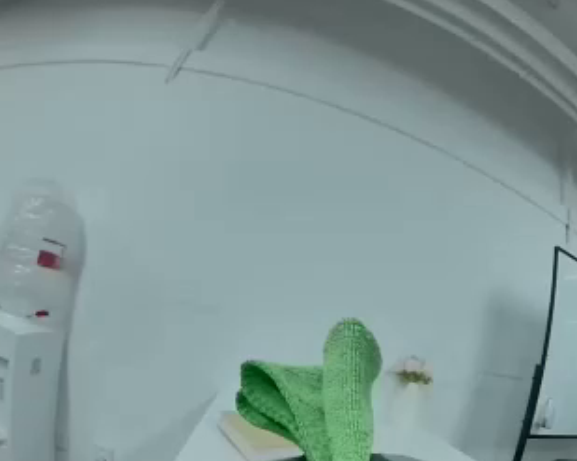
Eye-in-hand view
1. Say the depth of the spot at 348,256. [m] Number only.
1.223
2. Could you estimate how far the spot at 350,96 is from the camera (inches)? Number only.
59.8
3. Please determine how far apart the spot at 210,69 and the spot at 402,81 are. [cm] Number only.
107.7
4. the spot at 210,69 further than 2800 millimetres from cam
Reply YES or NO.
NO.
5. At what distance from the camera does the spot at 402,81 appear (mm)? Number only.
1608
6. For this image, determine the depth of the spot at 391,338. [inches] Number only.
43.9
